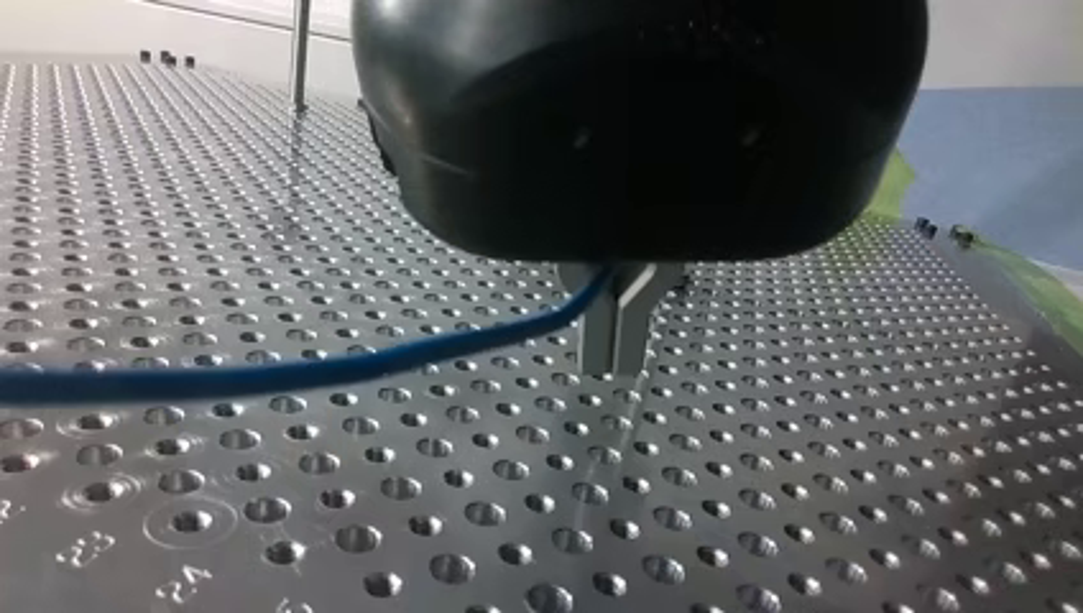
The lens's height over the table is 4 inches.
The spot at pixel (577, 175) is 3 inches above the table.
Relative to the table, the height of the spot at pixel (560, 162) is 3 inches.
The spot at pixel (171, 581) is 0 inches above the table.
